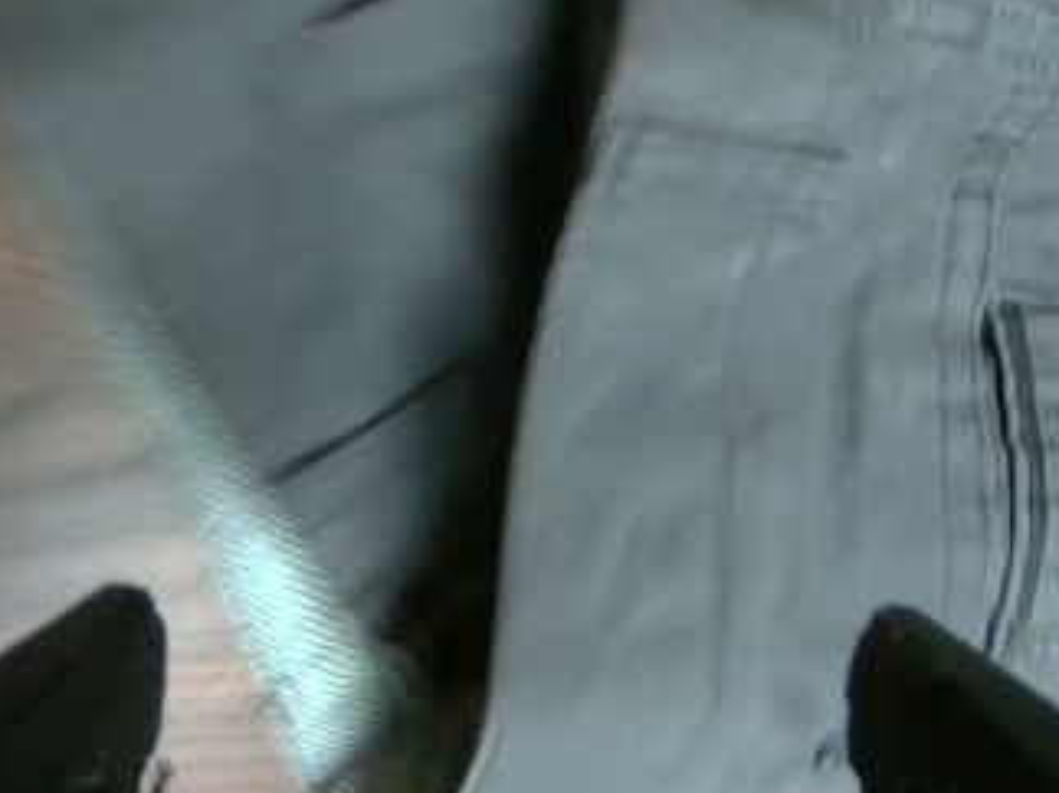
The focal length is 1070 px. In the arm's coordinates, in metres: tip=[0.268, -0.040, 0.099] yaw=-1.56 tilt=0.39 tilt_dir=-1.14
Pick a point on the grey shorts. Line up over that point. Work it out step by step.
Grey shorts: at (1047, 348)
Where the gripper would land: (295, 281)
Offset right in the picture ≈ 0.174 m
Offset up in the picture ≈ -0.031 m
Picture right, in the arm's axes = (cos(yaw), sin(yaw)) = (cos(-1.56), sin(-1.56)) = (0.011, -1.000)
Picture up, in the arm's axes = (-sin(yaw), cos(yaw)) = (1.000, 0.011)
Move = offset right × picture right + offset up × picture up = 0.174 × (0.011, -1.000) + (-0.031) × (1.000, 0.011) = (-0.029, -0.174) m
New position = tip + move = (0.268, -0.040) + (-0.029, -0.174) = (0.239, -0.214) m
Length of the move = √((-0.029)² + (-0.174)²) = 0.176 m
Already lined up (within 0.02 m)? 0.176 ≥ 0.02, so no
